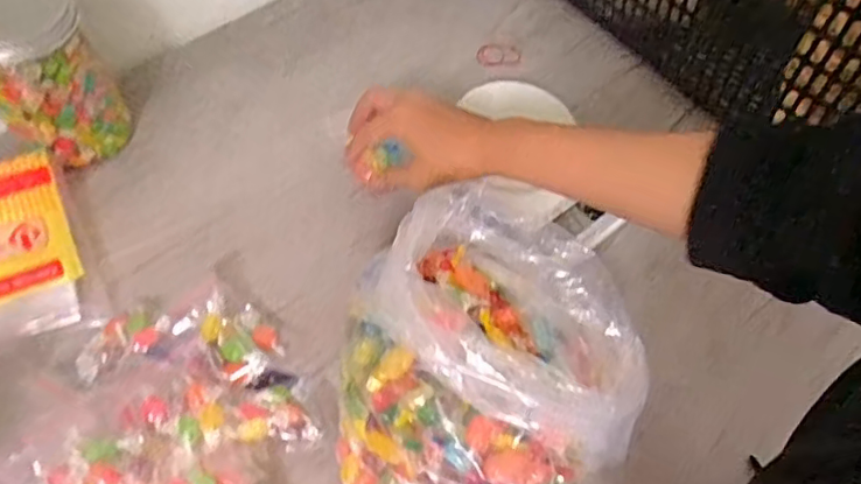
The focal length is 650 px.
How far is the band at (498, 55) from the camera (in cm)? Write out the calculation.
Edge pixels: (476, 55), (521, 55)
Real size: about 4.7 cm
Size in pixels = 521 - 476 = 45 px
Distance = focal length * real size / size in pixels = 650 * 4.7 / 45 = 67.9 cm
